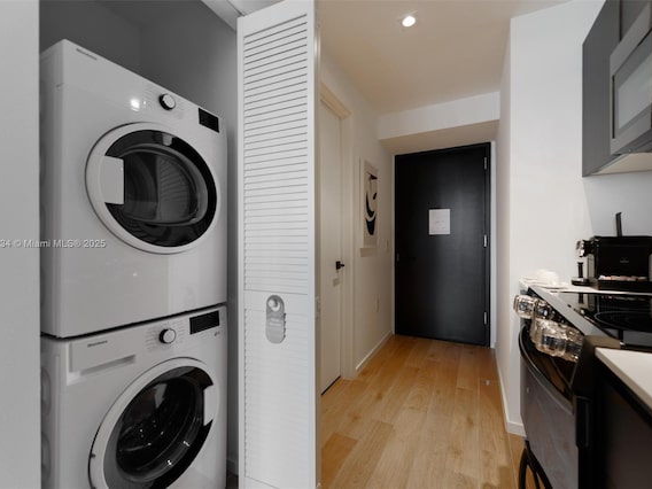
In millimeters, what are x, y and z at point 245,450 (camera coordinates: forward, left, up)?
(1264, 332, -849)

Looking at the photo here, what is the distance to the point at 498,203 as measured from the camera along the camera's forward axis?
2479 mm

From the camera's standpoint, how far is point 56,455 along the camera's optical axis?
0.83m

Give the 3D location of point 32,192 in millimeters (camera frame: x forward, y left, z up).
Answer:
(764, 730, 130)

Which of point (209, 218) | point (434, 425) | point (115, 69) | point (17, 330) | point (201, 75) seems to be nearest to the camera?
point (17, 330)

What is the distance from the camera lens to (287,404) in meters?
1.18

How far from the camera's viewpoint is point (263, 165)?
3.94ft

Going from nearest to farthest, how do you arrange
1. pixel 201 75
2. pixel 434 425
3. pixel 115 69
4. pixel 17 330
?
pixel 17 330, pixel 115 69, pixel 201 75, pixel 434 425

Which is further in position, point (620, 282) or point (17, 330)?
point (620, 282)

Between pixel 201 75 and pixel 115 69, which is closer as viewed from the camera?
pixel 115 69

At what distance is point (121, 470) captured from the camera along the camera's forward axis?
0.98 meters

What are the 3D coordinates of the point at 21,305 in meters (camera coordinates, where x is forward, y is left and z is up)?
(0.74, 0.74, -0.15)

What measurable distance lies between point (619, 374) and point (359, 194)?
2115 millimetres

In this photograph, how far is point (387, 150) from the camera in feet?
11.2

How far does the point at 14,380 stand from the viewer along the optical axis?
733 mm

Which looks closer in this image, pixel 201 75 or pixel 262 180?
pixel 262 180

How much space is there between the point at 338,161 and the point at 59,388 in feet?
6.83

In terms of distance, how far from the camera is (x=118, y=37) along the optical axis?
1.75 meters

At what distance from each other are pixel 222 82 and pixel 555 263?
6.39 feet

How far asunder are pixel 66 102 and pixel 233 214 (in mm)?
702

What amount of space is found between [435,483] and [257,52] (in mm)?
1988

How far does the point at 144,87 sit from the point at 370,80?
1891 millimetres

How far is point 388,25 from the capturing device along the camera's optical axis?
71.5 inches
